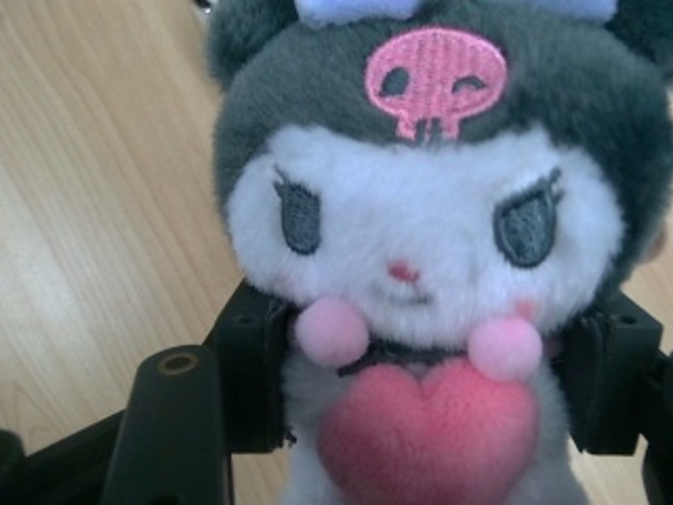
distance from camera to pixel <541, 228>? 6.5cm
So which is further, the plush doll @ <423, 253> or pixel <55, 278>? pixel <55, 278>
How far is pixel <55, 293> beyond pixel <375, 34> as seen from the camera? 24.6cm
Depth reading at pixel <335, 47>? 6.8cm
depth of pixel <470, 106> 6.4cm
